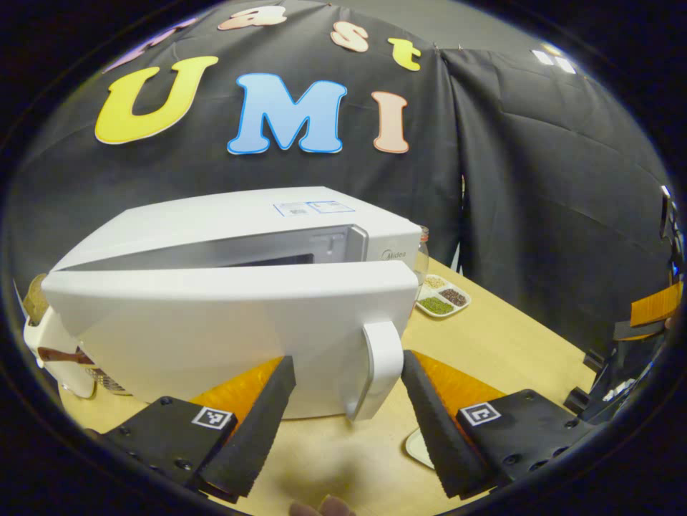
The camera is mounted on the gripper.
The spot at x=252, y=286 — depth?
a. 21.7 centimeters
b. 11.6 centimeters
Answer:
b. 11.6 centimeters
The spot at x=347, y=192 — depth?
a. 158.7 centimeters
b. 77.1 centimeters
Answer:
b. 77.1 centimeters
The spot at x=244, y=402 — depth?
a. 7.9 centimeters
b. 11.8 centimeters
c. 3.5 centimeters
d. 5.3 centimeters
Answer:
a. 7.9 centimeters
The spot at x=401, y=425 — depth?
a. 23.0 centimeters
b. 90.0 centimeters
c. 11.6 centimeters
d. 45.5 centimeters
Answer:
a. 23.0 centimeters
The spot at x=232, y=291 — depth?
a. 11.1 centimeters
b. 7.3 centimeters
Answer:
a. 11.1 centimeters
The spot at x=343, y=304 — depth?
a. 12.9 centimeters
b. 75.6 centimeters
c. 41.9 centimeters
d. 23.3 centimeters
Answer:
a. 12.9 centimeters
